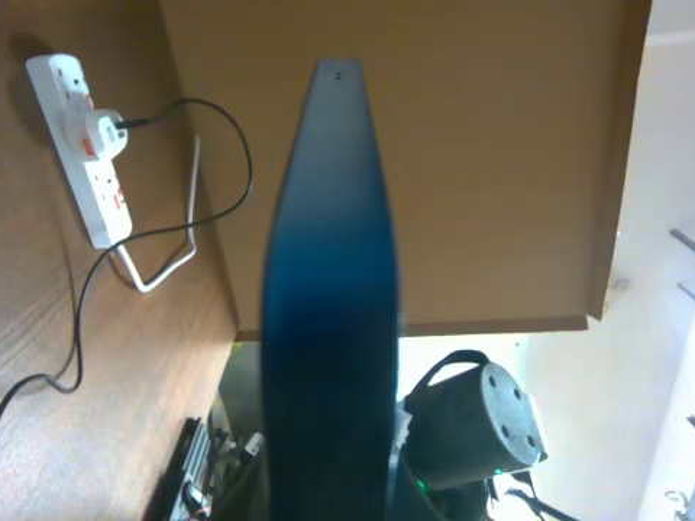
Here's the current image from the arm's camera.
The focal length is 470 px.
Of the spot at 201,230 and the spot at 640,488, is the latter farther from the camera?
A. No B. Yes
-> B. Yes
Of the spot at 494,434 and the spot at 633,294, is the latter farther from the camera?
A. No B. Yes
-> B. Yes
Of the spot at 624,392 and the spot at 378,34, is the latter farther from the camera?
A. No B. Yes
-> A. No
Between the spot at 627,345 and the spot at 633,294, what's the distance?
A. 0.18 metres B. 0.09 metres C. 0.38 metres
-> C. 0.38 metres
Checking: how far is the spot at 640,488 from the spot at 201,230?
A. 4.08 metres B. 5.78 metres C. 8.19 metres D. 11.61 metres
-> A. 4.08 metres
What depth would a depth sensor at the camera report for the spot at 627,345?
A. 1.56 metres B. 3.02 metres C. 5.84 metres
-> B. 3.02 metres
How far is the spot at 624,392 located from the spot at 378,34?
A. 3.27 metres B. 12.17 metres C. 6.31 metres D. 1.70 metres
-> A. 3.27 metres
